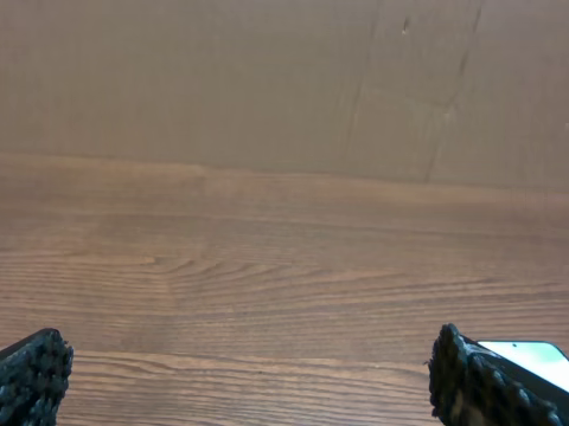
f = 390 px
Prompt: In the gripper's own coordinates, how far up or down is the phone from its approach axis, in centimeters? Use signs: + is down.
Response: 17.1

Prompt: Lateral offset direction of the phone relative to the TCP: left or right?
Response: right

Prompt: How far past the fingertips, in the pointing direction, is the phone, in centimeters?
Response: 15.9

